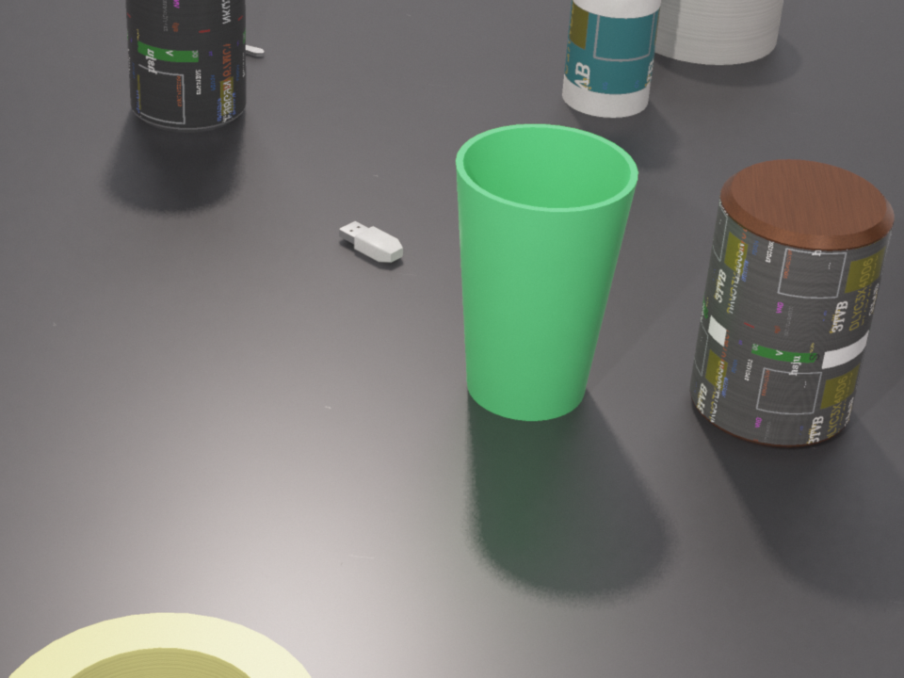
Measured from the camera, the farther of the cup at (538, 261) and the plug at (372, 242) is the plug.
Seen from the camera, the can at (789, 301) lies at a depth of 75.9 cm.
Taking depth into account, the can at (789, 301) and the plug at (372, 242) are 24.3 cm apart.
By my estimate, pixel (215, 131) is 102.6 cm from the camera.
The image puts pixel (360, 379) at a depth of 83.2 cm.
